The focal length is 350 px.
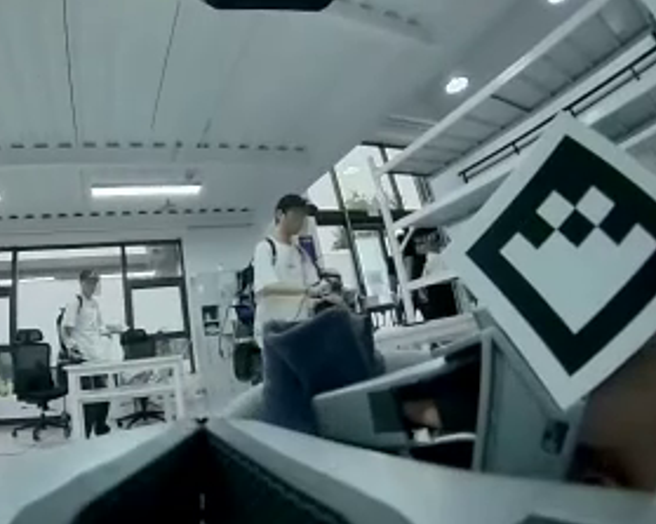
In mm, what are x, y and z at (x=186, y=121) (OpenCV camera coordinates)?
(-1264, -1359, 3007)

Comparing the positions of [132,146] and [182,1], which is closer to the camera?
[182,1]

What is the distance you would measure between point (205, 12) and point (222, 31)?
0.723 ft

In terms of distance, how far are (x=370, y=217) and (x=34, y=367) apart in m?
6.36

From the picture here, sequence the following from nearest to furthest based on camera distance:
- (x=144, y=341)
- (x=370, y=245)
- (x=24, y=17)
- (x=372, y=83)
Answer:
1. (x=24, y=17)
2. (x=372, y=83)
3. (x=144, y=341)
4. (x=370, y=245)

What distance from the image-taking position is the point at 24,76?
1729mm

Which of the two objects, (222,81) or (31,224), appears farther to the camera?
(31,224)

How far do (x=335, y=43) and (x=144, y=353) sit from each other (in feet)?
12.91

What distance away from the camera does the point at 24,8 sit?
4.186 ft

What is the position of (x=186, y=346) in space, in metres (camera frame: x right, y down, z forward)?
(-2.018, 1.300, 4.899)

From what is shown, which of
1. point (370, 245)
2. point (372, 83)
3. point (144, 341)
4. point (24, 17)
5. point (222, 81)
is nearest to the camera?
point (24, 17)

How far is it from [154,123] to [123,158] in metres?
0.52

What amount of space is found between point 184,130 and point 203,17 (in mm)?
1372

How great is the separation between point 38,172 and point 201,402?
3642 mm

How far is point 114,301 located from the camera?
4.33m

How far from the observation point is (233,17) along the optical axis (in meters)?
2.07

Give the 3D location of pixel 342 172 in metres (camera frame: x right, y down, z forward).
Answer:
(0.326, -1.768, 7.175)

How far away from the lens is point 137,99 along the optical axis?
2.49m

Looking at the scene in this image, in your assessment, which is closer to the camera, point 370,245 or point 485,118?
point 485,118

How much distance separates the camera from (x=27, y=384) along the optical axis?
2.85 m

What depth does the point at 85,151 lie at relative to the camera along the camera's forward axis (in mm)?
2784

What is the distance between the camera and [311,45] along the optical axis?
101.83 inches

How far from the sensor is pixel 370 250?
7304 mm
